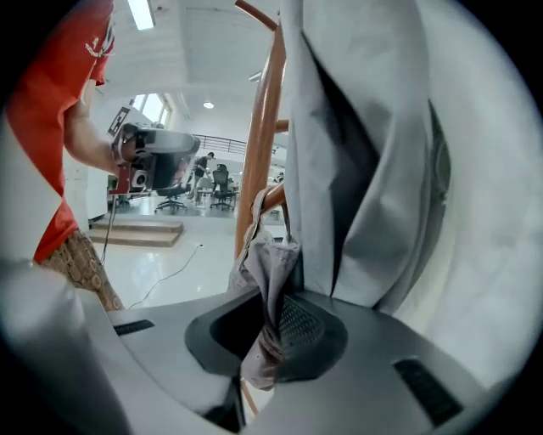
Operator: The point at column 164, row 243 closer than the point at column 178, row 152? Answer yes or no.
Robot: No.
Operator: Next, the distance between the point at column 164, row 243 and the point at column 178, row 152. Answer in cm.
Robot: Approx. 195.1 centimeters.
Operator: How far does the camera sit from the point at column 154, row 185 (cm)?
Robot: Approx. 18.9 centimeters.
